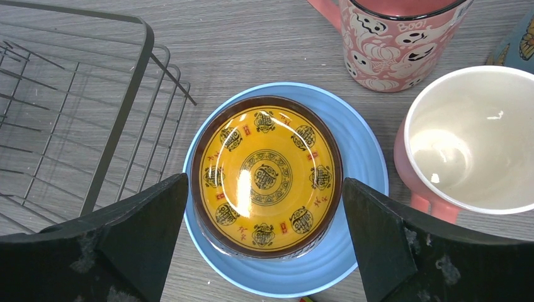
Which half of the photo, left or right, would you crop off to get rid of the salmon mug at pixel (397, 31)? right
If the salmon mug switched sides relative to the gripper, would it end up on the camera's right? no
